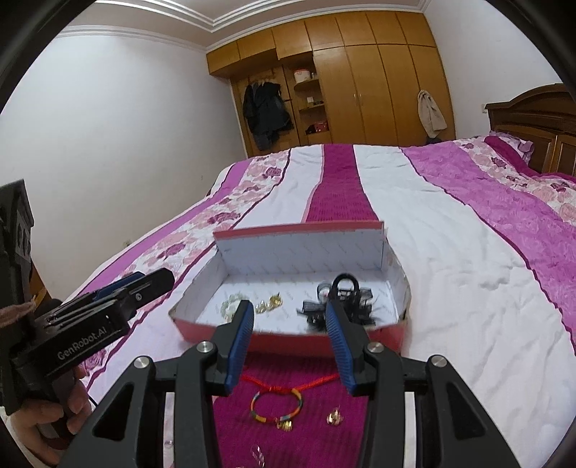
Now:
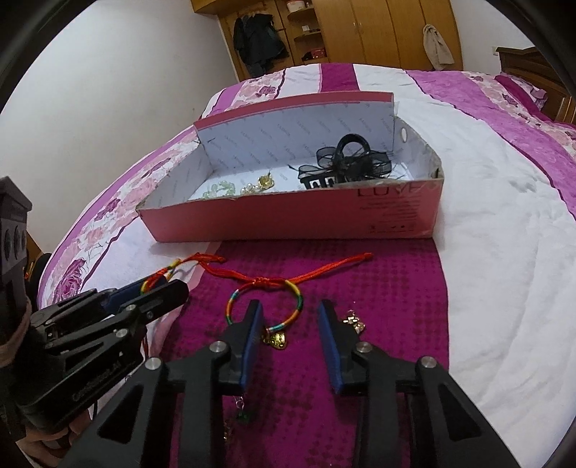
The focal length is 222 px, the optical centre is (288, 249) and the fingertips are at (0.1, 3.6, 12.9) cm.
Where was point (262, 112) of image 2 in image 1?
[274, 233]
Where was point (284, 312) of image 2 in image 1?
[291, 409]
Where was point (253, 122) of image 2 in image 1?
[265, 241]
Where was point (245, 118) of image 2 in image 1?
[258, 237]
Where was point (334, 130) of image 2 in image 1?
[333, 252]
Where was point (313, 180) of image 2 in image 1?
[313, 314]
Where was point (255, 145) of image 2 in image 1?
[265, 259]
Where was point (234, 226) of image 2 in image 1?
[253, 345]
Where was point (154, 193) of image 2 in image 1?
[182, 301]
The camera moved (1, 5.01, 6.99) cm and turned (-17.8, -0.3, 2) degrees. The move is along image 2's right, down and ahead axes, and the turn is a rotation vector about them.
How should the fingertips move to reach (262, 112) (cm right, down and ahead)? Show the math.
Match in image 1: (274, 233)
Lens distortion: too large to triangulate
Depth ≈ 23.9 cm
Right of the camera ≈ -3.2 cm
Down from the camera ≈ -17.4 cm
From the fingertips = (right, down, depth) − fingertips = (-3.2, -17.4, 23.9) − (0.1, 3.6, 12.9) = (-3.3, -21.0, 11.0) cm
Between the fingers? no
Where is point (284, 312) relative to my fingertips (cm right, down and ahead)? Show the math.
Match in image 1: (291, 409)
Lens distortion: too large to triangulate
Depth ≈ 12.7 cm
Right of the camera = (x − centre x) × depth / focal length = (284 − 288) × 12.7 / 222 = -0.2 cm
Down from the camera = (y − centre y) × depth / focal length = (312 − 249) × 12.7 / 222 = 3.6 cm
From the fingertips = (right, down, depth) − fingertips = (-0.2, 3.6, 12.7) − (0.1, 3.6, 12.9) = (-0.3, 0.0, -0.2) cm
Between the fingers? yes
